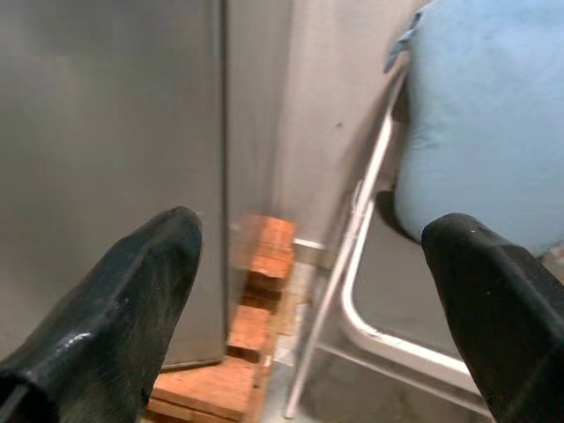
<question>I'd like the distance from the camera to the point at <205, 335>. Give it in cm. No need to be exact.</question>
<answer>The distance between the lens and the point at <205, 335> is 57 cm.</answer>
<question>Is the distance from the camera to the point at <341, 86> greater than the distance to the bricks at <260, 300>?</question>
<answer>No</answer>
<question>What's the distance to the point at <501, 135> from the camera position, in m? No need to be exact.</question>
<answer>The distance between the lens and the point at <501, 135> is 0.54 m.</answer>
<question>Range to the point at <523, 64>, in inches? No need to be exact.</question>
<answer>The range from the camera to the point at <523, 64> is 20 in.</answer>
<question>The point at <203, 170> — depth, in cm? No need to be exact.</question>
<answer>From where the picture was taken, the point at <203, 170> is about 34 cm away.</answer>
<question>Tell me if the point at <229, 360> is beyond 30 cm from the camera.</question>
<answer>Yes</answer>
